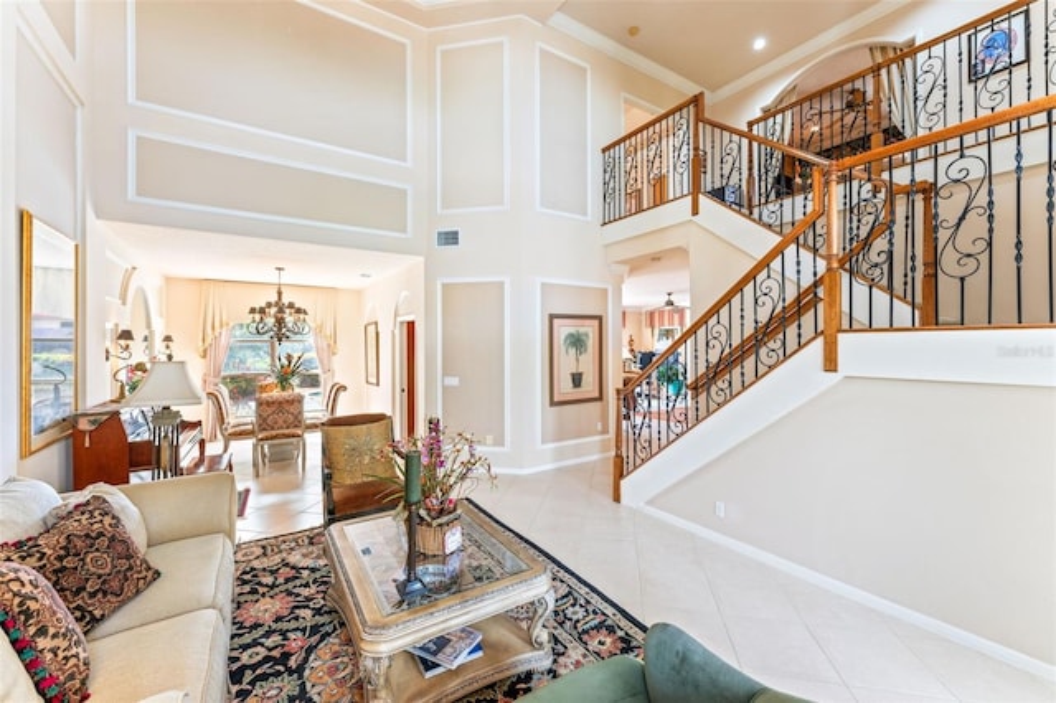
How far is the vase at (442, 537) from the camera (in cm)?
203.7
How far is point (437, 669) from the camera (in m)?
1.808
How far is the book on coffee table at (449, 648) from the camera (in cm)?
182.4
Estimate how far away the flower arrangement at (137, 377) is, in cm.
464.5
